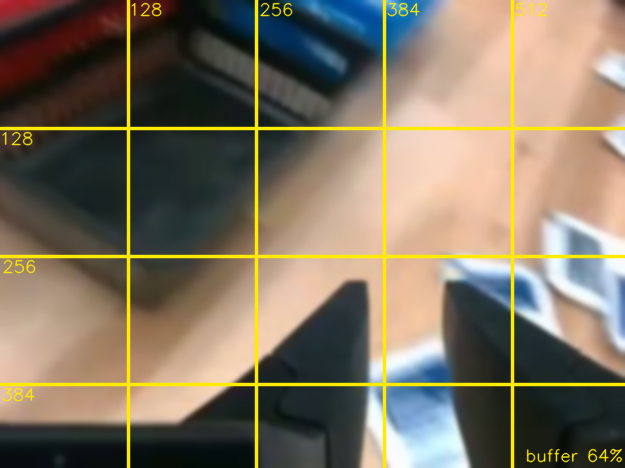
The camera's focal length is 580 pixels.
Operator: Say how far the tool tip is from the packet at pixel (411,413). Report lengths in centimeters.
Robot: 10.7
